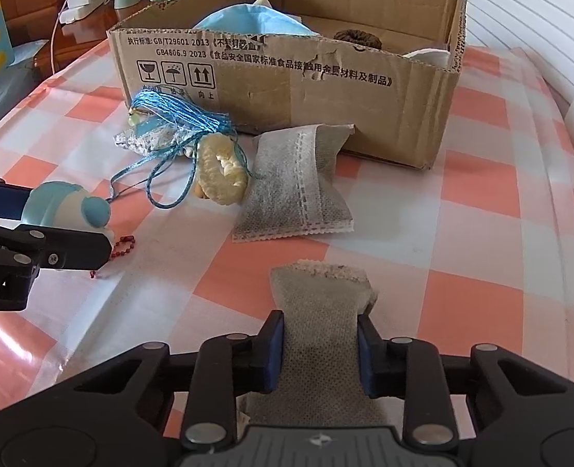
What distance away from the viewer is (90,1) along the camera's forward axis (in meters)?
0.659

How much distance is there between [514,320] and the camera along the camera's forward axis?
0.168m

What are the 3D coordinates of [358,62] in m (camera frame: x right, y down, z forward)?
(0.039, -0.096, 0.198)

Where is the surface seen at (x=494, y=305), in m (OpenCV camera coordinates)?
(0.106, 0.037, 0.176)

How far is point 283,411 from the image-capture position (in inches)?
5.15

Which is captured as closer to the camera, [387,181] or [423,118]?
[423,118]

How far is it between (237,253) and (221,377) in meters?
0.125

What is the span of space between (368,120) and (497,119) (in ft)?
0.490

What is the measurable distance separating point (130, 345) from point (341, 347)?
3.98 inches

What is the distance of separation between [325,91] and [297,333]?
0.146 meters

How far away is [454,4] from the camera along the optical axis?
13.23 inches

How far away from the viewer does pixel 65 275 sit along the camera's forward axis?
0.197m

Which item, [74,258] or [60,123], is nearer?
[74,258]

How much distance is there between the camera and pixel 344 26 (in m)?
0.390

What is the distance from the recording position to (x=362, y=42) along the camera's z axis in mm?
318

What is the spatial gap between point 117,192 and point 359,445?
23.0 cm

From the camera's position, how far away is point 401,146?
0.753 ft

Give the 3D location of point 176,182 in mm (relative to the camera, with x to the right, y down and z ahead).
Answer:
(-72, -32, 242)

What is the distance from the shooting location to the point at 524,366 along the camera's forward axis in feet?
0.256

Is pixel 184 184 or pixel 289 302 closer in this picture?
pixel 289 302

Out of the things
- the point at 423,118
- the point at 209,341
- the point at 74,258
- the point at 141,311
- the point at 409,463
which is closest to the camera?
the point at 409,463

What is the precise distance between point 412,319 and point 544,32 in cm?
44.4

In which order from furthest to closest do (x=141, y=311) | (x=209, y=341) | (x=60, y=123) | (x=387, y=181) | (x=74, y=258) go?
1. (x=60, y=123)
2. (x=387, y=181)
3. (x=141, y=311)
4. (x=74, y=258)
5. (x=209, y=341)
